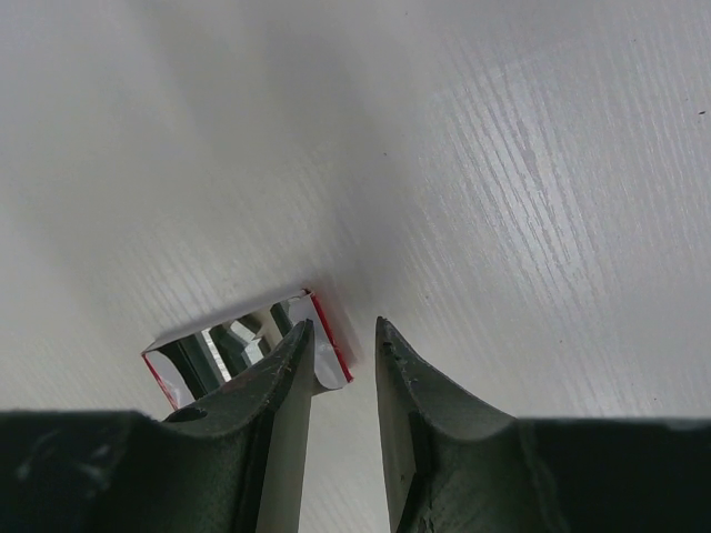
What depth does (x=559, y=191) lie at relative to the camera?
137 millimetres

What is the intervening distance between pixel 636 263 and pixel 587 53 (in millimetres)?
68

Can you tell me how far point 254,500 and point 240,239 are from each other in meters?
0.11

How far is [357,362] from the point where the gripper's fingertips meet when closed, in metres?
0.02

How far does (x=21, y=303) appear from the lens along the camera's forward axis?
0.17 m

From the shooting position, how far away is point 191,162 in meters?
0.14

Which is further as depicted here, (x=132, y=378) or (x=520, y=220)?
(x=132, y=378)

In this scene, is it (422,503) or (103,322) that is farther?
(103,322)

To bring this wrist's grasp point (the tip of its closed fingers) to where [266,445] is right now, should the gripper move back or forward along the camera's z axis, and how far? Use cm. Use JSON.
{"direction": "back", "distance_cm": 8.6}

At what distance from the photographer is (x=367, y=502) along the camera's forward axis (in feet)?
0.61

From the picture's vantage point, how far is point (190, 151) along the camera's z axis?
0.473 ft

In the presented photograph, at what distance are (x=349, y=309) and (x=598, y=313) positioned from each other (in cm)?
8.7

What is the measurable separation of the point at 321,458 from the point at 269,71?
14.8 cm

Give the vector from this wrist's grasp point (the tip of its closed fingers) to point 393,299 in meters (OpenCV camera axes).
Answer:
(0.017, -0.010, 0.006)

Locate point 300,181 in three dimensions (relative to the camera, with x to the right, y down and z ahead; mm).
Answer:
(-18, -29, 144)

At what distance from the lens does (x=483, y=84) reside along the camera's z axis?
129 mm

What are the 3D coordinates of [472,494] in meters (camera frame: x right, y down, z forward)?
(0.013, 0.024, 0.047)

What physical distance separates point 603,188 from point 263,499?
131mm

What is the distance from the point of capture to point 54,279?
165 mm

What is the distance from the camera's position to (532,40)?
12.4 centimetres

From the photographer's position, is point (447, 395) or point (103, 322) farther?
point (103, 322)

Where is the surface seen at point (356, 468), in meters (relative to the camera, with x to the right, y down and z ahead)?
(0.000, 0.083, 0.181)

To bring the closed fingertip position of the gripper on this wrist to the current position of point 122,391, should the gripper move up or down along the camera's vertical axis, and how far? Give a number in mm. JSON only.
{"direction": "down", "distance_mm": 30}

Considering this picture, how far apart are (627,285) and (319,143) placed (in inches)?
4.44

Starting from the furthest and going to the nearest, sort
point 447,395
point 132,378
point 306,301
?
point 132,378 → point 306,301 → point 447,395

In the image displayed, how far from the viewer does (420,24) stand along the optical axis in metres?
0.13

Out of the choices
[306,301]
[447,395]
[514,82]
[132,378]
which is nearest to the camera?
[447,395]
